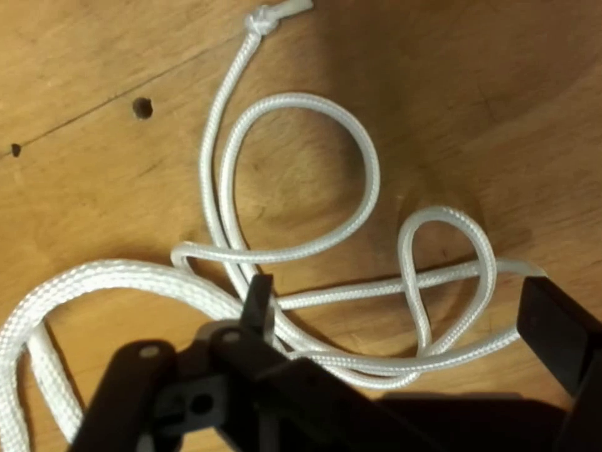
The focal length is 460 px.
Prompt: Estimate the camera's range to the wooden table at (598,157).
Response: 186 millimeters

Prompt: Estimate the camera's range to point (246,329).
Response: 122 millimeters

Prompt: Estimate the camera's range to point (107,293).
Response: 246 millimeters

Prompt: Estimate the camera's range to point (44,314).
Response: 233 millimeters

Prompt: Estimate the camera's range to point (189,184).
Response: 218 millimeters

Prompt: Estimate the camera's range to point (528,408).
Response: 92 millimeters

